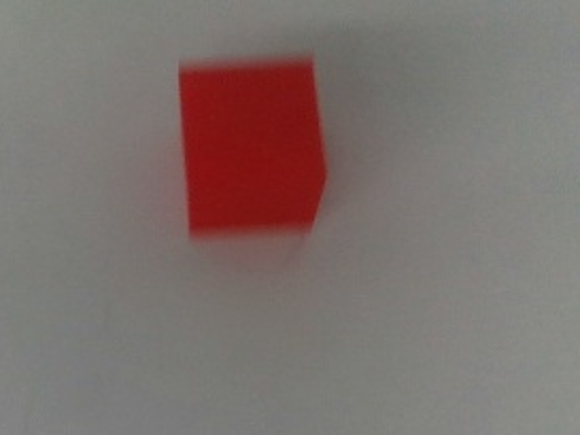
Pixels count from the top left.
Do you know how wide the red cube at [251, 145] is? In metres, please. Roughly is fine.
0.05m or so.
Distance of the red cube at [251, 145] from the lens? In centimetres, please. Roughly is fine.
Roughly 34cm from the viewpoint.
